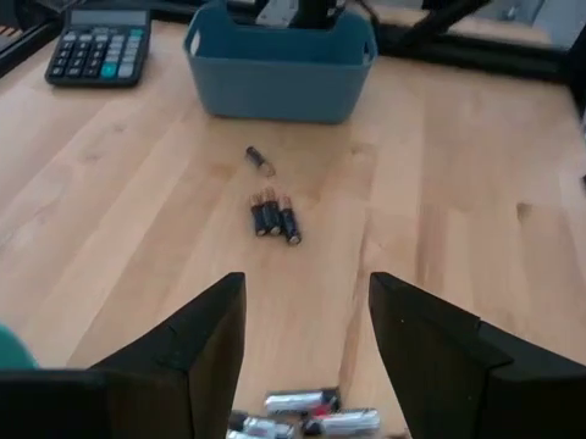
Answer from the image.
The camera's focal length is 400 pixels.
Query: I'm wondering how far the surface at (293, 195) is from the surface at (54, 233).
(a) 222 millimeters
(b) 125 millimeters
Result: (a) 222 millimeters
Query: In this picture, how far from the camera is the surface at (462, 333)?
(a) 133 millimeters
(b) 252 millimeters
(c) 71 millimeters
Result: (c) 71 millimeters
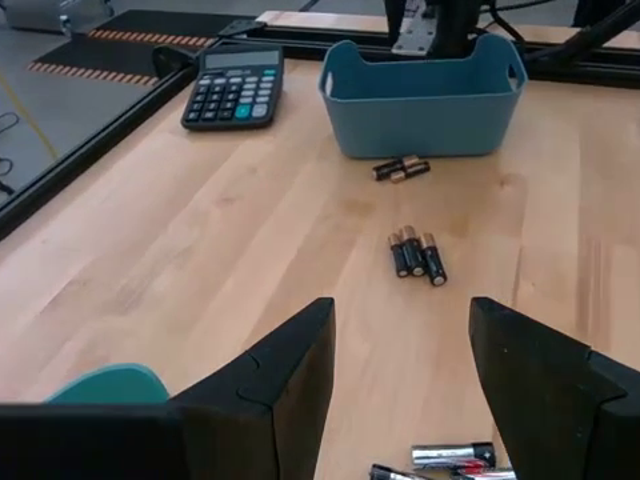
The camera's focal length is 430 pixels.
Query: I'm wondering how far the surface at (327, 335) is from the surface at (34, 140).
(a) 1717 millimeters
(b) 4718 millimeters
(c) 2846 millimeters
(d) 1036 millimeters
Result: (c) 2846 millimeters
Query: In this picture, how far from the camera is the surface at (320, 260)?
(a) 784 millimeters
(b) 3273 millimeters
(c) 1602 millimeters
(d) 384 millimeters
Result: (d) 384 millimeters
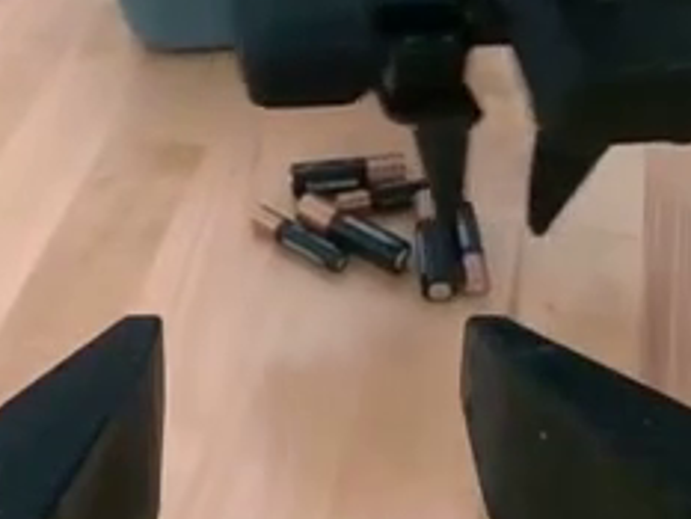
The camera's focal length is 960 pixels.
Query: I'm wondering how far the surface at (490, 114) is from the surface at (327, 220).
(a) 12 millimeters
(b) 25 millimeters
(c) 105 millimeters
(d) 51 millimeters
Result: (c) 105 millimeters
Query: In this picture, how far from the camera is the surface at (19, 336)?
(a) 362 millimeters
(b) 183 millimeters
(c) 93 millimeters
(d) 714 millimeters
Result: (a) 362 millimeters
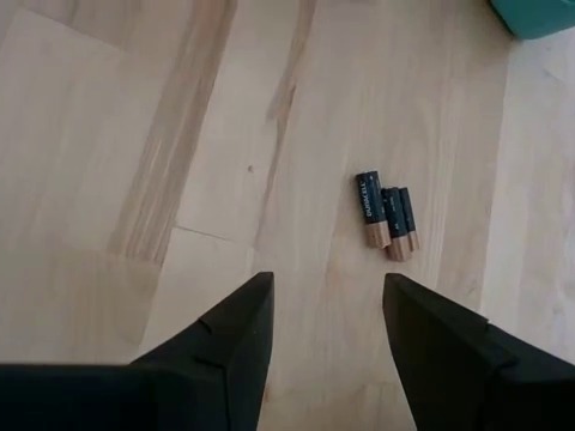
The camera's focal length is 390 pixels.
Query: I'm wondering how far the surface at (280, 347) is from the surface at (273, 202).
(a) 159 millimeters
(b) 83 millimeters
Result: (b) 83 millimeters
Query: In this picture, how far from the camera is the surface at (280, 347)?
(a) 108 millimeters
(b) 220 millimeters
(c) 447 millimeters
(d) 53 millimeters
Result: (b) 220 millimeters
